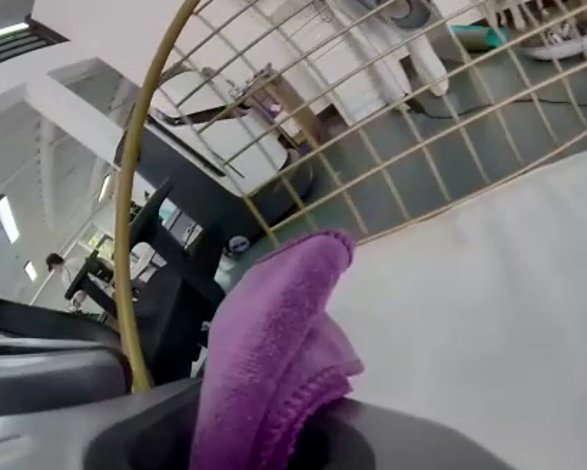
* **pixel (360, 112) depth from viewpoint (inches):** 57.7
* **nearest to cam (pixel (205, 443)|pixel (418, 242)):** pixel (205, 443)
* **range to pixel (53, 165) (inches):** 76.0
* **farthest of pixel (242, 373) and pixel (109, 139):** pixel (109, 139)
